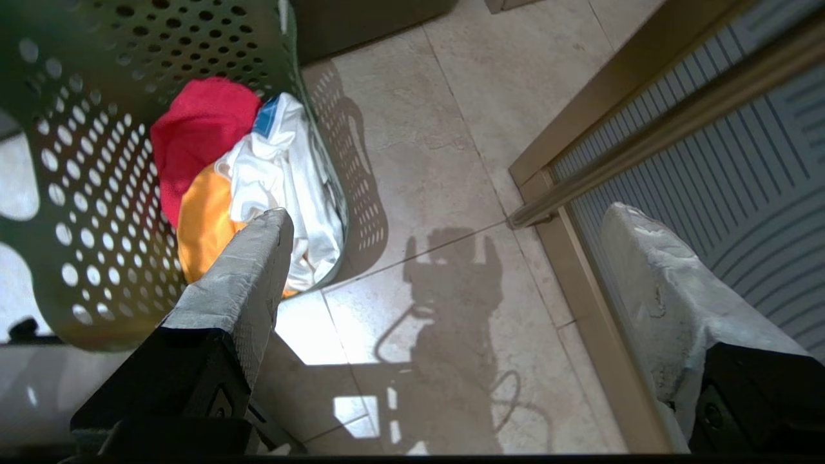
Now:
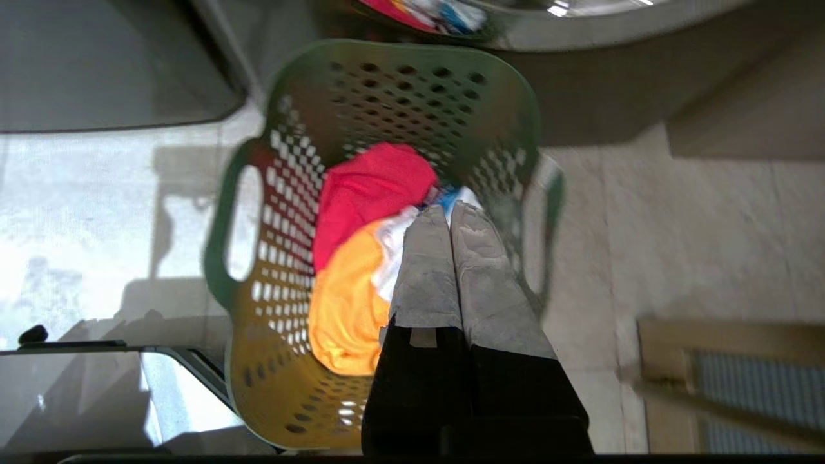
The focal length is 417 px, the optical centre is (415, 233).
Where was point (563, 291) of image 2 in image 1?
[432, 168]
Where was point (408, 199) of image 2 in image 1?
[239, 127]
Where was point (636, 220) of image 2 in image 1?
[479, 82]
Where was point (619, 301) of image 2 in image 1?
[488, 160]
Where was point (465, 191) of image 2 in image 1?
[282, 96]
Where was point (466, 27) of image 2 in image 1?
out of view
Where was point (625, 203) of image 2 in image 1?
[463, 70]
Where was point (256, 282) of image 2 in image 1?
[56, 224]
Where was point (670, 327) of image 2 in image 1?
[529, 159]
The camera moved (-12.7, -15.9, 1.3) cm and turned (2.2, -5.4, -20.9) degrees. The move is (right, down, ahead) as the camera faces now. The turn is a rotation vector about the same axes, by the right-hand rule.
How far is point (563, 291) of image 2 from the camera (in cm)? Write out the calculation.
In image 1: (432, 168)
Lens distortion: small
Without the rotation = (432, 168) rotated by (-2.2, 5.4, 20.9) degrees = (490, 201)
Disparity in y = 201 − 291 = -90 px
Pixels from centre = 201 − 233 = -32 px
Depth = (focal length × move down − pixels from centre × move ahead) / disparity = (417 × (-15.9) − (-32) × 1.3) / (-90) = (-6630.3 − (-41.6)) / (-90) = -6588.7 / (-90) = 73.2 cm
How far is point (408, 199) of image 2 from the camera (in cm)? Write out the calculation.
In image 1: (239, 127)
Lens distortion: small
Without the rotation = (239, 127) rotated by (-2.2, 5.4, 20.9) degrees = (328, 100)
Disparity in y = 100 − 199 = -99 px
Pixels from centre = 100 − 233 = -133 px
Depth = (focal length × move down − pixels from centre × move ahead) / disparity = (417 × (-15.9) − (-133) × 1.3) / (-99) = (-6630.3 − (-172.9)) / (-99) = -6457.4 / (-99) = 65.2 cm
